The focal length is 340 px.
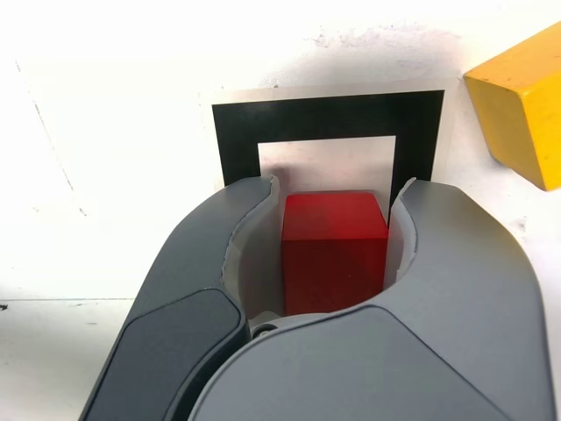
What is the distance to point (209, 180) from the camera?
0.164m

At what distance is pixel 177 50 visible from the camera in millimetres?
137

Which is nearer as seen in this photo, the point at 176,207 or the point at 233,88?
the point at 233,88

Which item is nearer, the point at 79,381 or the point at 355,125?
the point at 355,125

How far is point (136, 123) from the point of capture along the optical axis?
15.2 cm

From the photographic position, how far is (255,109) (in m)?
0.147

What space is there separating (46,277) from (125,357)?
0.174 metres

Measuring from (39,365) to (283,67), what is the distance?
26.2 centimetres

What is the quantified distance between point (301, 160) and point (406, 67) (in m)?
0.057

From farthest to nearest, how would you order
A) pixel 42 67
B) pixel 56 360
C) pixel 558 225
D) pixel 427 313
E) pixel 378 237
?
pixel 56 360 > pixel 558 225 > pixel 42 67 > pixel 378 237 > pixel 427 313

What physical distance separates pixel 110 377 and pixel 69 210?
0.142 m

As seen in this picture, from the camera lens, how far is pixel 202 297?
2.91 inches

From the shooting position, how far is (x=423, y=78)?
13.8cm

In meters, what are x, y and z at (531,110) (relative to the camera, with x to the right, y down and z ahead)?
(0.078, -0.031, 0.104)

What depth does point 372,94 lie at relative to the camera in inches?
5.57

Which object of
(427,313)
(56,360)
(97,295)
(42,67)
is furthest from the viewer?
(56,360)

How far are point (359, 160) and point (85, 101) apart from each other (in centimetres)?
12.4

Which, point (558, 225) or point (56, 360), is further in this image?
point (56, 360)

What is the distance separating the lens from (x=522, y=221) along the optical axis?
6.59 inches

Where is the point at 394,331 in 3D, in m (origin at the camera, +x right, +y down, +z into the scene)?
(0.020, 0.021, 0.058)

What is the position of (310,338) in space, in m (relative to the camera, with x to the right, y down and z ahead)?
(0.006, 0.022, 0.059)

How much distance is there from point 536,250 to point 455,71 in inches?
4.18

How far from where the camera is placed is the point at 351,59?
0.444 feet
